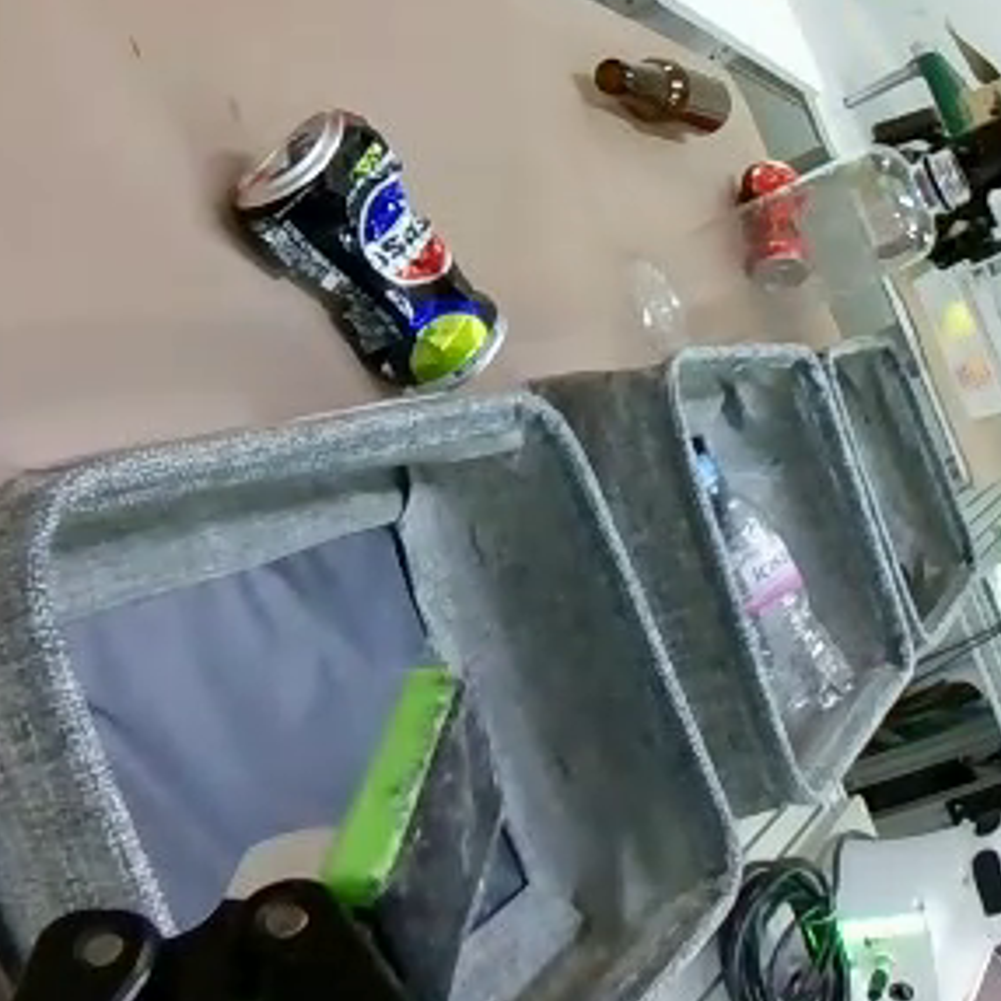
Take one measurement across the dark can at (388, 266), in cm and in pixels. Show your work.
True size ≈ 12.9 cm
Endpoints: (277, 151), (484, 365)
Apparent size = √((484 - 277)² + (365 - 151)²) = 298 px
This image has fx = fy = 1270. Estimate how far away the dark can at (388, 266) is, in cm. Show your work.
Distance = focal length × true size / apparent size = 1270 × 12.9 / 298 = 55.0 cm
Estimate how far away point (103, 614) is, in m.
0.366
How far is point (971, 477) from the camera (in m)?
2.242
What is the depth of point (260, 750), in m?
0.402
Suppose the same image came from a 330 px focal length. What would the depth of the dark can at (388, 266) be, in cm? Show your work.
Distance = focal length × true size / apparent size = 330 × 12.9 / 298 = 14.3 cm
